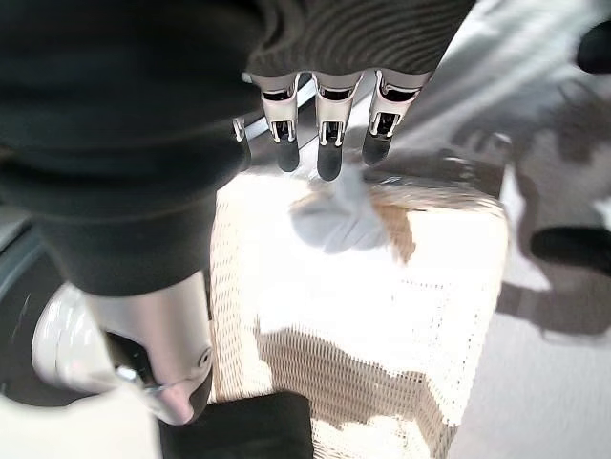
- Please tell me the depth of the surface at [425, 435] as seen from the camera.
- Roughly 36.4 cm.
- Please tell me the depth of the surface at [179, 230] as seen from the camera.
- Roughly 7.8 cm.
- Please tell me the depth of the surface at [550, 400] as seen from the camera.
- Roughly 50.5 cm.
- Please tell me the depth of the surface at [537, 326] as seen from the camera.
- Roughly 48.4 cm.
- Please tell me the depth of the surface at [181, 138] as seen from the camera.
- Roughly 6.3 cm.
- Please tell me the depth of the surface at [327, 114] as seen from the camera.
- Roughly 14.4 cm.
